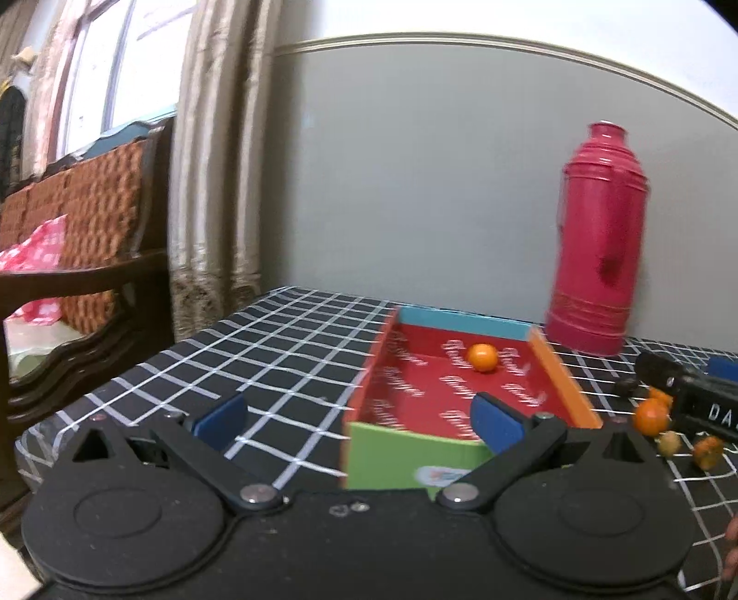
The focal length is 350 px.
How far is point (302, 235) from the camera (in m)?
0.691
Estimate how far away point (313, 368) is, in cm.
35.8
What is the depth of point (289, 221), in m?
0.693
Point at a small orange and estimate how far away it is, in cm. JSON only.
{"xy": [483, 355], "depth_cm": 35.9}
